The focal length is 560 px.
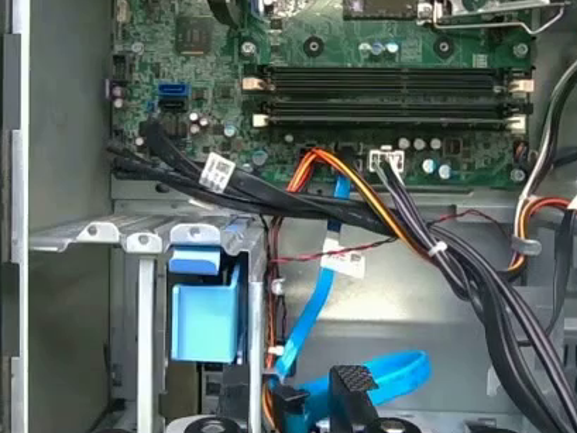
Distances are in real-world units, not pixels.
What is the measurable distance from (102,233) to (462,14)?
23.3 centimetres

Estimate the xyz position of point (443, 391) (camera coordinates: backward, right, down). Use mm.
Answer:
(-360, 96, 108)

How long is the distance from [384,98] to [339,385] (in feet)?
0.687

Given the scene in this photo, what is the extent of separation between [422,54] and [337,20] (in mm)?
53

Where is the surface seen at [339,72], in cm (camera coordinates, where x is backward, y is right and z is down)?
(-31.8, 2.9, -8.3)

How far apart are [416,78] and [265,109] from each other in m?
0.088

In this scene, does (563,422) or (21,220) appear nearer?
(21,220)

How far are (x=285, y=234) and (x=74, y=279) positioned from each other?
0.414ft

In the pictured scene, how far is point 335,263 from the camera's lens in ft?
0.940

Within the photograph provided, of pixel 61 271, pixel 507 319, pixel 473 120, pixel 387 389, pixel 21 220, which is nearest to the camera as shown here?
pixel 21 220

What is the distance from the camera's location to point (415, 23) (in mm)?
320

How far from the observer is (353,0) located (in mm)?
318

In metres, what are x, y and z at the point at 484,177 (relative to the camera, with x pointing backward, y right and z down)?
(-0.329, 0.113, -0.023)

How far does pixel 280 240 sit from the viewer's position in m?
0.347

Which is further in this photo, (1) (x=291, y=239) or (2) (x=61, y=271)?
(1) (x=291, y=239)

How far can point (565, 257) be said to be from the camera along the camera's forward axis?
266 mm

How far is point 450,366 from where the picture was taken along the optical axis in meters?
0.358

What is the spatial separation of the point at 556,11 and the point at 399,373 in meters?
0.210

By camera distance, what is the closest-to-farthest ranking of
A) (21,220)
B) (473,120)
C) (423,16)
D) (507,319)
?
(21,220) → (507,319) → (473,120) → (423,16)

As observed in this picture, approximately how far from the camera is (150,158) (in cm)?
32.0

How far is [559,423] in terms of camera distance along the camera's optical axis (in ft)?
0.751

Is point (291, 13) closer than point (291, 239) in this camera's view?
Yes

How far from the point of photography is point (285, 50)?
32.3 cm
